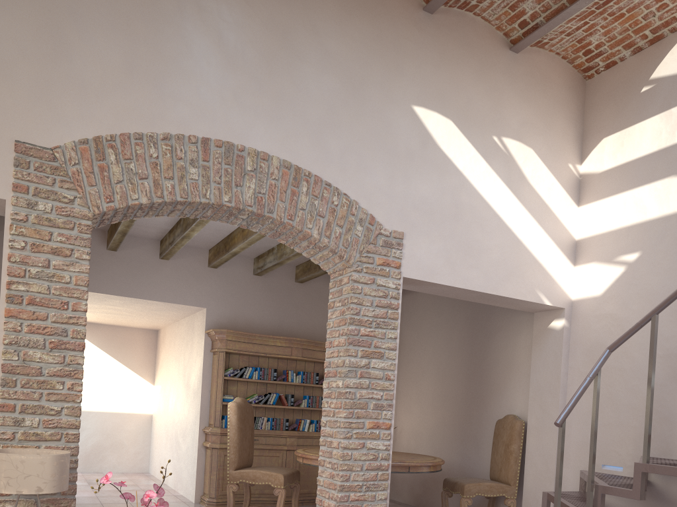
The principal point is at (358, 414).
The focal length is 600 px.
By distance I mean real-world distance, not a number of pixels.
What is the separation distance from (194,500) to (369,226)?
154 inches

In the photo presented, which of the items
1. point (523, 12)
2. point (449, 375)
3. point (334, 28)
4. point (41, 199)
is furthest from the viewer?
point (449, 375)

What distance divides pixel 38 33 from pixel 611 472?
16.7 ft

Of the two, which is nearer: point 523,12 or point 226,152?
point 226,152

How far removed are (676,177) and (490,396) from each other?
2667 millimetres

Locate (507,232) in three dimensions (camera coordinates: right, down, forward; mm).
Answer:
(1282, -1561, 5170)

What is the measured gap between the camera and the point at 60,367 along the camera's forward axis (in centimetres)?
353

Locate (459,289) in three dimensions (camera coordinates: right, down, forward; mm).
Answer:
(839, -1037, 5009)

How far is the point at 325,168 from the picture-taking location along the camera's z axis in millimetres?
4321

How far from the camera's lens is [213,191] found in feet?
12.9

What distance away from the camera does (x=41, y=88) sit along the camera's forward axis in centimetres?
344

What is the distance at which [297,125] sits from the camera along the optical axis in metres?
4.21

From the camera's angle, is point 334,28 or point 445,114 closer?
point 334,28

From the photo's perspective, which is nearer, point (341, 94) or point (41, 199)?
point (41, 199)

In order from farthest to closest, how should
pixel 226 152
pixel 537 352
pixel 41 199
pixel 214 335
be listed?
pixel 214 335 > pixel 537 352 > pixel 226 152 > pixel 41 199

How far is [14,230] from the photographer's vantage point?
3.39 m

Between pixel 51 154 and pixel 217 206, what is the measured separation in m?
0.99

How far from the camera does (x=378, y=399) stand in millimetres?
4582

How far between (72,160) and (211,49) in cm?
121

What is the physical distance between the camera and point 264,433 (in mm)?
6891

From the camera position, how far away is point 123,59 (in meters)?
3.65

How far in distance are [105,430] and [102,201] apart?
6.13 metres

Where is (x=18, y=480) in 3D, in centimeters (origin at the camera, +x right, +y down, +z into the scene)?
(-175, 35, 309)
